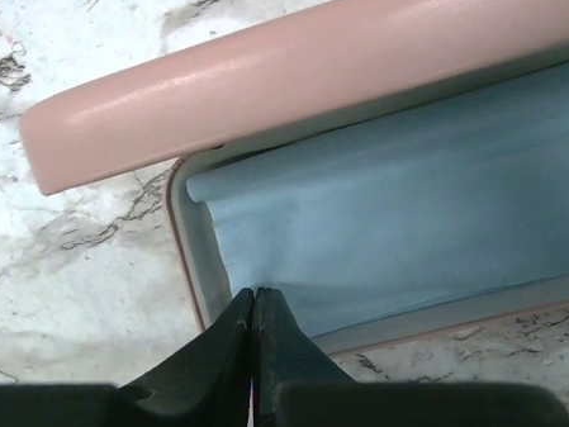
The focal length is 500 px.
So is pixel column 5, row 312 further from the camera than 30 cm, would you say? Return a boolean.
False
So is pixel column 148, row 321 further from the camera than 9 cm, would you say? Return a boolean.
True
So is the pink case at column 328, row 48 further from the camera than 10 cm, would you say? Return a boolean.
False
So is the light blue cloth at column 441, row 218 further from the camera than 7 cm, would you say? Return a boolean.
True
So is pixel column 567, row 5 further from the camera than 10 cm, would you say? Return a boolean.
False
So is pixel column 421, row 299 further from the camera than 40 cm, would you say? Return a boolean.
False
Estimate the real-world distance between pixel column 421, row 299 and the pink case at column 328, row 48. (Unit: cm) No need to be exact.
10 cm
